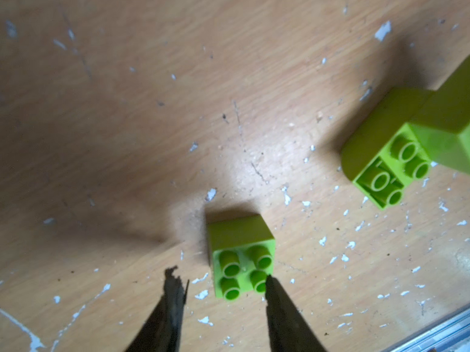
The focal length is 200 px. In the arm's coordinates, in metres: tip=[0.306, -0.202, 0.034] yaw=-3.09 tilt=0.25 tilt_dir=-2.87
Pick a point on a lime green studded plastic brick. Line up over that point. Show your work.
Lime green studded plastic brick: at (241, 240)
Where the gripper would land: (218, 277)
Error right in the picture ~ 0.013 m
Error up in the picture ~ 0.017 m
Picture right, in the arm's axes = (cos(yaw), sin(yaw)) = (cos(-3.09), sin(-3.09)) = (-0.999, -0.052)
Picture up, in the arm's axes = (-sin(yaw), cos(yaw)) = (0.052, -0.999)
Move = error right * picture right + error up * picture up = 0.013 * (-0.999, -0.052) + 0.017 * (0.052, -0.999) = (-0.012, -0.018) m
Goal = tip + move = (0.306, -0.202) + (-0.012, -0.018) = (0.294, -0.220) m
Length of the move = sqrt((-0.012)**2 + (-0.018)**2) = 0.022 m
Lined up before moving (within 0.02 m)? 0.022 >= 0.02, so no
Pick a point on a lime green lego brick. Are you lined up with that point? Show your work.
Lime green lego brick: at (458, 124)
Where the gripper would land: (218, 277)
Error right in the picture ~ 0.088 m
Error up in the picture ~ 0.069 m
Picture right, in the arm's axes = (cos(yaw), sin(yaw)) = (cos(-3.09), sin(-3.09)) = (-0.999, -0.052)
Picture up, in the arm's axes = (-sin(yaw), cos(yaw)) = (0.052, -0.999)
Move = error right * picture right + error up * picture up = 0.088 * (-0.999, -0.052) + 0.069 * (0.052, -0.999) = (-0.084, -0.074) m
Goal = tip + move = (0.306, -0.202) + (-0.084, -0.074) = (0.222, -0.276) m
Length of the move = sqrt((-0.084)**2 + (-0.074)**2) = 0.112 m
Lined up (within 0.02 m)? 0.112 >= 0.02, so no
